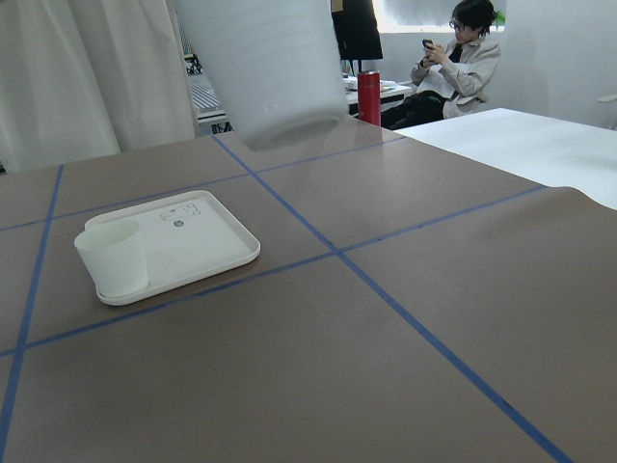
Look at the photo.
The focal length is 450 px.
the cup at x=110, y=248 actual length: 10 cm
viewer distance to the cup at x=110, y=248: 52 cm
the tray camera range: 70 cm
